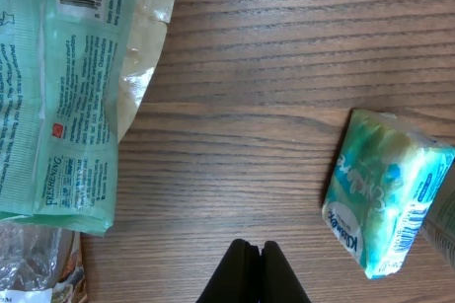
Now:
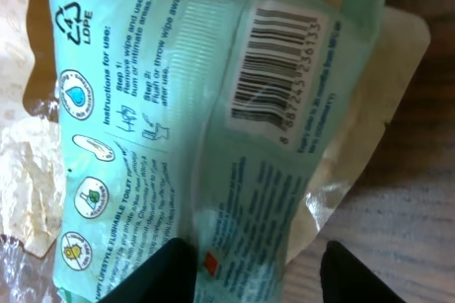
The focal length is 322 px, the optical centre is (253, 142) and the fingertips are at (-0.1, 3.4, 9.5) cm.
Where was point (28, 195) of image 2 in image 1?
out of view
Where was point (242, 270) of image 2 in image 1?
[83, 120]
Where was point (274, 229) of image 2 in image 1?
[100, 78]
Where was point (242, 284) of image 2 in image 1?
[84, 131]
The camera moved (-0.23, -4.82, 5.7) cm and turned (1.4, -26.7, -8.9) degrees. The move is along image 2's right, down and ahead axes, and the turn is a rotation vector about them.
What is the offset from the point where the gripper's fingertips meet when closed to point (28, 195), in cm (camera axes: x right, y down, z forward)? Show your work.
Match in image 1: out of view, so can't triangulate
Depth by eye ≈ 11.5 cm
Right of the camera ≈ -8.2 cm
Down from the camera ≈ 1.9 cm
Offset = (right, down, depth) - fingertips = (-8.2, 1.9, 11.5) - (-0.1, 3.4, 9.5) = (-8.1, -1.5, 2.0) cm
Between the fingers? no
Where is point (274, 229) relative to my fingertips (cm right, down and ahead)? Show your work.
Match in image 1: (100, 78)
Lens distortion: small
With the camera's turn undone = (100, 78) rotated by (-1.4, 26.7, 8.9) degrees = (270, 82)
Disparity in y = 82 - 229 = -147 px
Pixels from centre = 82 - 142 = -60 px
Depth = (focal length × move down - pixels from centre × move ahead) / disparity = (322 × (-4.82) - (-60) × 5.7) / (-147) = (-1552.04 - (-342)) / (-147) = -1210.04 / (-147) = 8.2 cm
Right of the camera = (x - centre x) × depth / focal length = (274 - 253) × 8.2 / 322 = 0.5 cm
Down from the camera = (y - centre y) × depth / focal length = (229 - 142) × 8.2 / 322 = 2.2 cm
Offset = (right, down, depth) - fingertips = (0.5, 2.2, 8.2) - (-0.1, 3.4, 9.5) = (0.6, -1.2, -1.3) cm
Between the fingers? maybe
